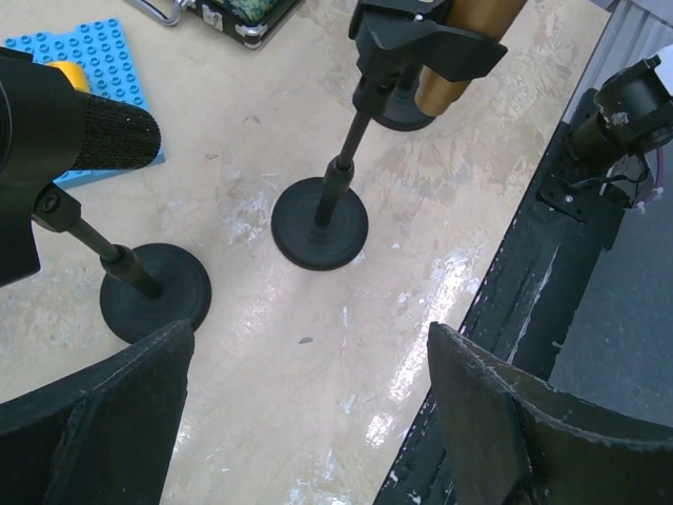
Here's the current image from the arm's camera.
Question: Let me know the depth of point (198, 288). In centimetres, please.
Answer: 46.7 cm

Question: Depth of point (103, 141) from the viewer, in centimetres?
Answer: 21.9 cm

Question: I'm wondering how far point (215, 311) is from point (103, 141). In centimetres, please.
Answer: 28.2 cm

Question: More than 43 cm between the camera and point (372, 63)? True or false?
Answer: false

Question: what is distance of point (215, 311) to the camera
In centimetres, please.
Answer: 47.5 cm

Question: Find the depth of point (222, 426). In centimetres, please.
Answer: 44.4 cm

